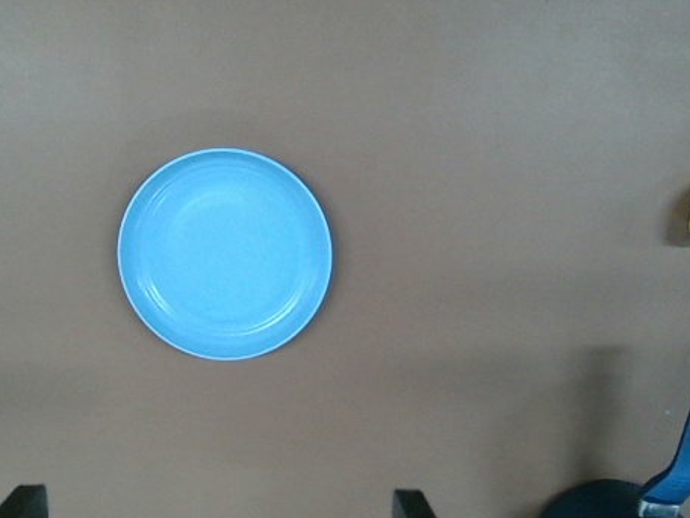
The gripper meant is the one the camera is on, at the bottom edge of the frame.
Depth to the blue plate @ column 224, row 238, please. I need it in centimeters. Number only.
56.0
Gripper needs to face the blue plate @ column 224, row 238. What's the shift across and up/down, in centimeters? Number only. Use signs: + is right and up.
(-2.3, 6.2)
